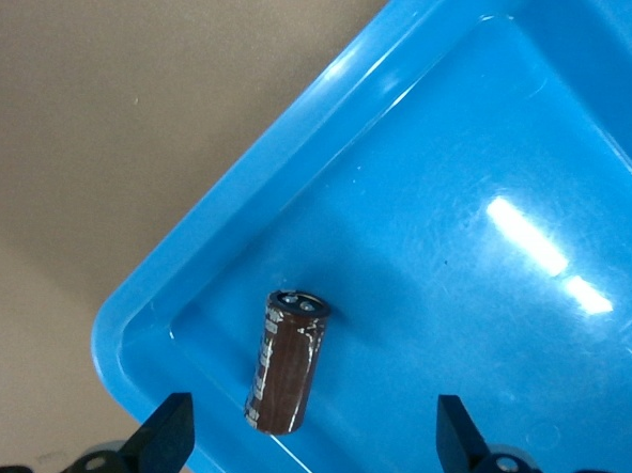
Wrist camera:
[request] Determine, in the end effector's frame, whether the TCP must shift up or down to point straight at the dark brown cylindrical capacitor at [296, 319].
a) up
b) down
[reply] a
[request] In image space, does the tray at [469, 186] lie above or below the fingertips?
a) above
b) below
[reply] a
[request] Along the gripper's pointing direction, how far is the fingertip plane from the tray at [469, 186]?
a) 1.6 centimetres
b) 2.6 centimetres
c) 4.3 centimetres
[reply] b
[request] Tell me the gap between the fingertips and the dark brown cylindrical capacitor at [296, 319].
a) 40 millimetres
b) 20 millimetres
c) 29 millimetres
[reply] a
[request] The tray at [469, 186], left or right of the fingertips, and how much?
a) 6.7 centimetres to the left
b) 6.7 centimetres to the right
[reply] b
